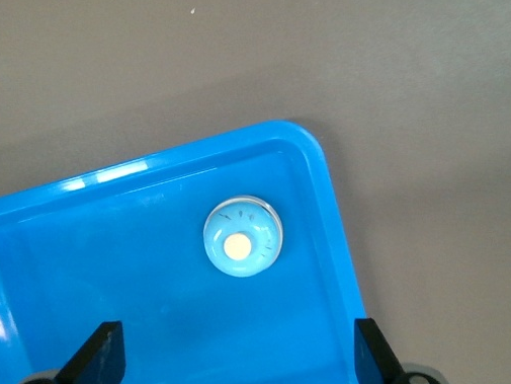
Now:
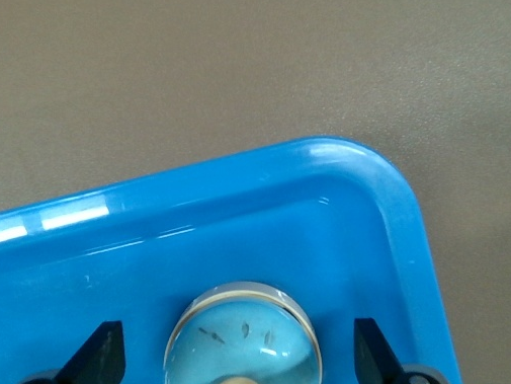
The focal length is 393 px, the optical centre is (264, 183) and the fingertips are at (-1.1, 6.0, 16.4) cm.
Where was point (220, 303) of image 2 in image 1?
[229, 203]
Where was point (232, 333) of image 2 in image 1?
[234, 215]
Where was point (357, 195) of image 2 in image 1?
[296, 150]
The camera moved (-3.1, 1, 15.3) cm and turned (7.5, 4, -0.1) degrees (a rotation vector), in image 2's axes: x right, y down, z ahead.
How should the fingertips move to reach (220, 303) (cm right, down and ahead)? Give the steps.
Match in image 1: (229, 203)
Lens distortion: small
Corrected for the turn = (229, 203) rotated by (-7.5, -4, 0.1) degrees = (200, 256)
Shift in y = 256 - 303 = -47 px
Pixels from centre = 256 - 183 = 73 px
Depth = (focal length * move down - pixels from centre * move ahead) / shift = (393 * 1 - 73 * 15.3) / (-47) = (393 - 1116.9) / (-47) = -723.9 / (-47) = 15.4 cm
Right of the camera = (x - centre x) * depth / focal length = (220 - 264) * 15.4 / 393 = -1.7 cm
Down from the camera = (y - centre y) * depth / focal length = (303 - 183) * 15.4 / 393 = 4.7 cm
Offset = (right, down, depth) - fingertips = (-1.7, 4.7, 15.4) - (-1.1, 6.0, 16.4) = (-0.6, -1.3, -1.0) cm
Between the fingers? maybe
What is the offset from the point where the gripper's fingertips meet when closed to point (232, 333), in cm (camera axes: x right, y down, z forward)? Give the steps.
Match in image 1: (234, 215)
Lens distortion: small
Corrected for the turn = (234, 215) rotated by (-7.5, -4, 0.1) degrees = (205, 268)
Shift in y = 268 - 333 = -65 px
Pixels from centre = 268 - 183 = 85 px
Depth = (focal length * move down - pixels from centre * move ahead) / shift = (393 * 1 - 85 * 15.3) / (-65) = (393 - 1300.5) / (-65) = -907.5 / (-65) = 14.0 cm
Right of the camera = (x - centre x) * depth / focal length = (232 - 264) * 14.0 / 393 = -1.1 cm
Down from the camera = (y - centre y) * depth / focal length = (333 - 183) * 14.0 / 393 = 5.3 cm
Offset = (right, down, depth) - fingertips = (-1.1, 5.3, 14.0) - (-1.1, 6.0, 16.4) = (0.0, -0.7, -2.4) cm
Between the fingers? yes
